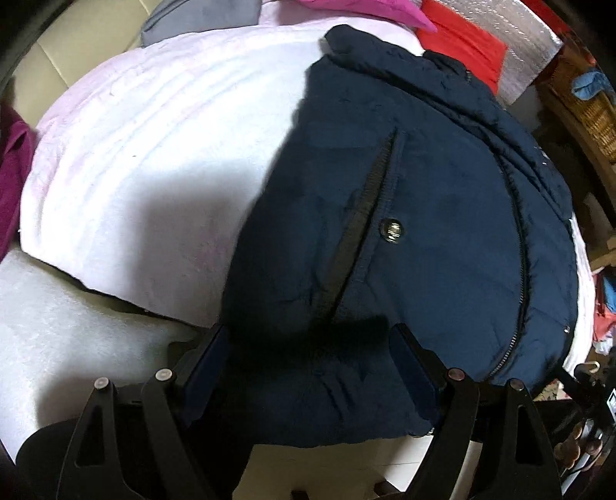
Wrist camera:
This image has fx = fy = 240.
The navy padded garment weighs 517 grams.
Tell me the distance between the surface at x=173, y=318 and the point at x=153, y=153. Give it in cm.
Roughly 12.1 centimetres.
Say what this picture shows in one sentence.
A dark navy padded garment lies spread out on a pale surface, with black gripper parts at the bottom of the view.
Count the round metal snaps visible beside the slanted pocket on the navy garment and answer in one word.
One
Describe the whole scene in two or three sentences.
A navy padded garment with a zipper and a slanted pocket is laid over a pale, whitish cloth-like surface. Pink, red and silvery items sit along the top, and cluttered items are on the right. Black gripper parts reach in from the bottom edge.
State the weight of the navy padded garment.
517 grams
